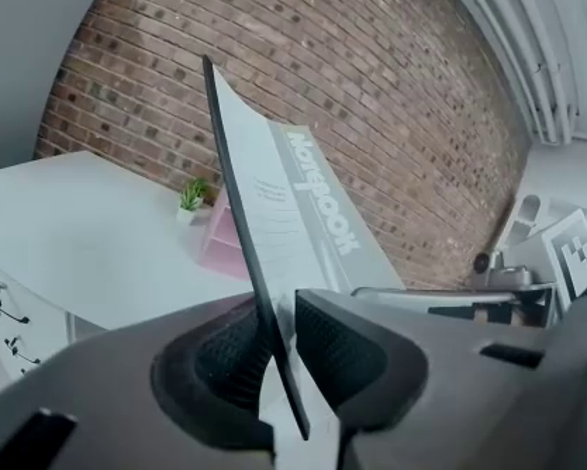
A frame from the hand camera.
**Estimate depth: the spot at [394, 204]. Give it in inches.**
~42.9in

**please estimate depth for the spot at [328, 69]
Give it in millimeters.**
~672mm

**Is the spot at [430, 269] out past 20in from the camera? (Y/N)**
Y

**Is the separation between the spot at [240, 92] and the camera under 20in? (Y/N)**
N

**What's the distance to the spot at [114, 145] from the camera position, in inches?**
~22.4in

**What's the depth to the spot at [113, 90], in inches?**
~18.7in

